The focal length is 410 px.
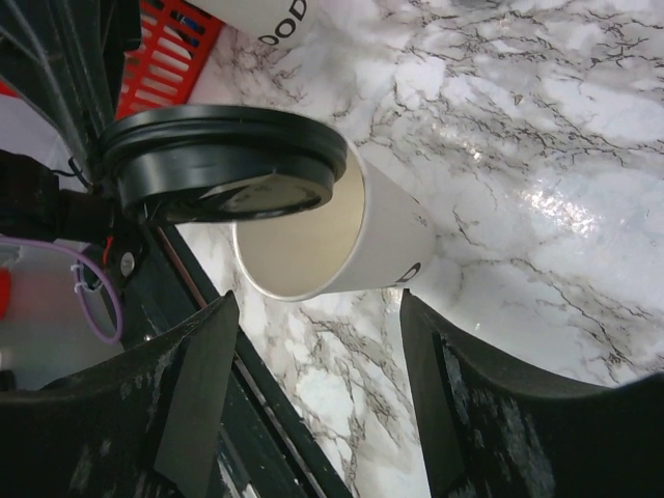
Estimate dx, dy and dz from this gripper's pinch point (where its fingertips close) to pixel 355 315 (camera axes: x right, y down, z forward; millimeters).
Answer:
(21, 29, 155)

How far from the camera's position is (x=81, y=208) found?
0.490m

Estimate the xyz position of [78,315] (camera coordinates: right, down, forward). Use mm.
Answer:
(-362, 91, 570)

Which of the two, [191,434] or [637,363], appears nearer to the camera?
[191,434]

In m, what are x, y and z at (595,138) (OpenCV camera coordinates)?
(0.145, -0.063, 0.225)

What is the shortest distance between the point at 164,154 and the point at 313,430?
25.8 centimetres

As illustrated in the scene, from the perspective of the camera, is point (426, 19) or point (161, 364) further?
point (426, 19)

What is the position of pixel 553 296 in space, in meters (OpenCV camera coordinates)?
(0.123, 0.025, 0.228)

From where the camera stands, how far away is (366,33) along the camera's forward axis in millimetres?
330

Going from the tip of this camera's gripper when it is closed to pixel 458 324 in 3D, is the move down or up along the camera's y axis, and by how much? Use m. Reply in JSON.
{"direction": "down", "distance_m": 0.027}

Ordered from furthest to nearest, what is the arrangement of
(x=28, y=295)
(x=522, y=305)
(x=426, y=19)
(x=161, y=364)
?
(x=28, y=295)
(x=426, y=19)
(x=522, y=305)
(x=161, y=364)

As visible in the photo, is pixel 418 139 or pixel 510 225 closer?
pixel 510 225

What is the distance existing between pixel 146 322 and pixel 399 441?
325 millimetres

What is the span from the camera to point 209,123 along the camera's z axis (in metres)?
0.114

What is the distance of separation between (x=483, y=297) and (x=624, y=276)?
0.240ft

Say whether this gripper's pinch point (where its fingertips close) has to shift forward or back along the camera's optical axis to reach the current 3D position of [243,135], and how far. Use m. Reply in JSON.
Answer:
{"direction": "back", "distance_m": 0.033}

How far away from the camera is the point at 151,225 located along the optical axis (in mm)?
143

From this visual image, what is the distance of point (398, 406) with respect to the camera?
0.274 m

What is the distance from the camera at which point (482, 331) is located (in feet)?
0.815

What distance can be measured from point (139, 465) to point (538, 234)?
0.754 ft

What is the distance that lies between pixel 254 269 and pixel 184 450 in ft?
0.401

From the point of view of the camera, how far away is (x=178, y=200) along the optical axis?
0.425 feet

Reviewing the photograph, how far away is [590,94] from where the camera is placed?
0.229m

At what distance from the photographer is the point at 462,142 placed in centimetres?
27.1

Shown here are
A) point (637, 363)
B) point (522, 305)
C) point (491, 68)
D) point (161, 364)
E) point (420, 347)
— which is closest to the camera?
point (161, 364)

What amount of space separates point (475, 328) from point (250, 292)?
0.671ft

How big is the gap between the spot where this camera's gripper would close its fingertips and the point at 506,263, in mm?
146
